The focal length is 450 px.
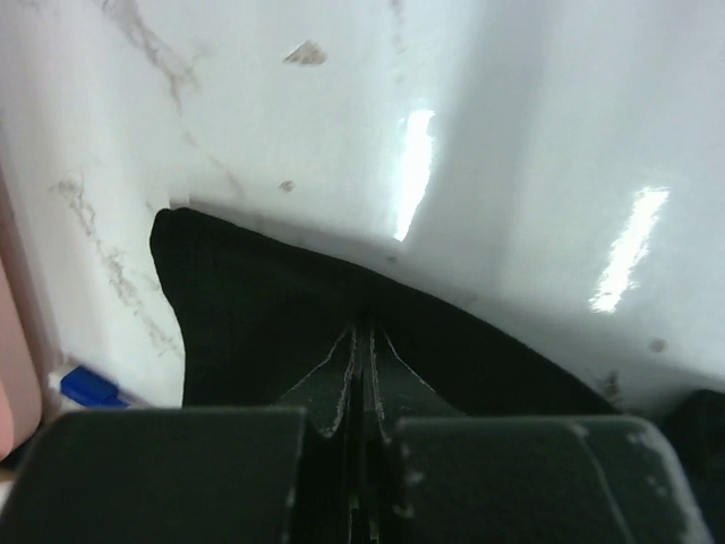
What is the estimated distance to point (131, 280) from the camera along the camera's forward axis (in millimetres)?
179

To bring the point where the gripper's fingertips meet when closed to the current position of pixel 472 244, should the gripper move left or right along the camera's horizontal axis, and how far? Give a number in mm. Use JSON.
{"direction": "right", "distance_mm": 31}

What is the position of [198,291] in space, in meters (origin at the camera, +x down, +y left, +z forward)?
(0.007, 0.063, 0.164)

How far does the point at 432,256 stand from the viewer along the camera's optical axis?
0.436 ft

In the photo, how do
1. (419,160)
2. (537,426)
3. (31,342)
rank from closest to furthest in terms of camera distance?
1. (537,426)
2. (419,160)
3. (31,342)

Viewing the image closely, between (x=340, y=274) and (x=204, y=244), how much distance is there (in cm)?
5.0

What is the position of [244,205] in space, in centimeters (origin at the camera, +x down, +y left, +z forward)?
(-2.2, 4.1, 14.5)

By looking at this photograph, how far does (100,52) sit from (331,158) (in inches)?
3.19

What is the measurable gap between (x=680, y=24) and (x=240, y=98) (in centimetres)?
10.9

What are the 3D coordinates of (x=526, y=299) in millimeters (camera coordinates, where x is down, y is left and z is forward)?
(8, -46, 130)

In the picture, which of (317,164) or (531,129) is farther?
(317,164)

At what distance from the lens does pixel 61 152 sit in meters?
0.160

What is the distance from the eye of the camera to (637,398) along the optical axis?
133 mm

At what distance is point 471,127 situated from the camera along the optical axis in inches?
4.44

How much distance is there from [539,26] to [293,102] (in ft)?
0.214

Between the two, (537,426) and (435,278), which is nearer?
(537,426)

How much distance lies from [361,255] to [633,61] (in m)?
0.085

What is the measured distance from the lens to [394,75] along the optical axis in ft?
0.370

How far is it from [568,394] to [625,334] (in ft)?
0.082

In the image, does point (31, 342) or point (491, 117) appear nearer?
point (491, 117)

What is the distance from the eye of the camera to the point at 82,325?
8.05 inches

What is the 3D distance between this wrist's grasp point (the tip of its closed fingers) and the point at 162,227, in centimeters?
8.0

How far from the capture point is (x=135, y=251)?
0.561ft

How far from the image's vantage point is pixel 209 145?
0.457 feet

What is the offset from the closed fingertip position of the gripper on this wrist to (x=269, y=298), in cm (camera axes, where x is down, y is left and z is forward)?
(-1.0, 3.3, 0.6)

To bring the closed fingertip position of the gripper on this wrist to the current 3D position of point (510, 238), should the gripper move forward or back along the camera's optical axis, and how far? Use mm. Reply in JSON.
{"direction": "back", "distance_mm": 26}

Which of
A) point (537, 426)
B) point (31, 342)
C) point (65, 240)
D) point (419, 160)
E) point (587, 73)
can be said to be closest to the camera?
point (537, 426)
